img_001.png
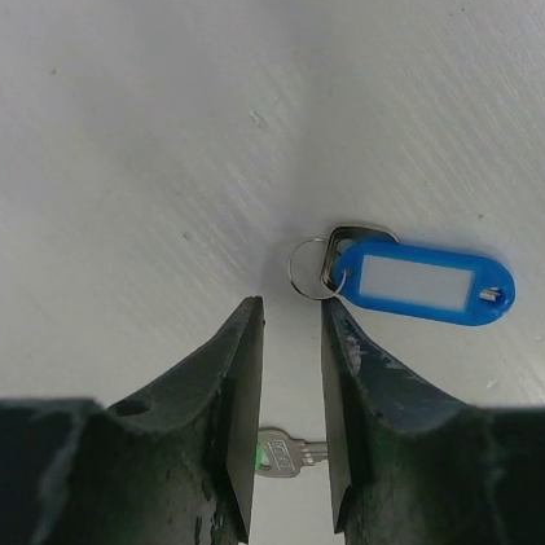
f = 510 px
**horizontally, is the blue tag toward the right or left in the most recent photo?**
right

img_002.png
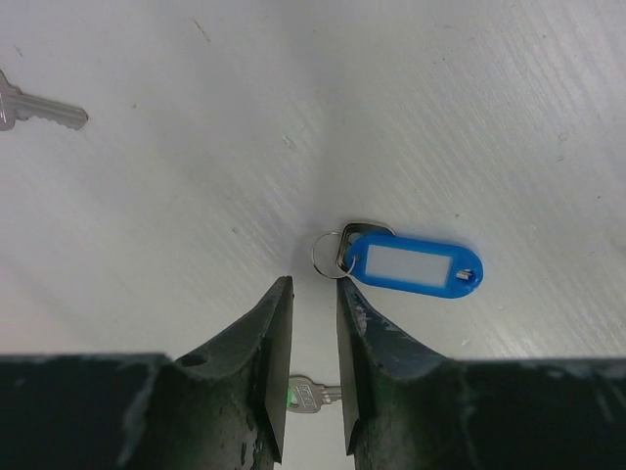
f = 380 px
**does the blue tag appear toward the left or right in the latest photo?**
right

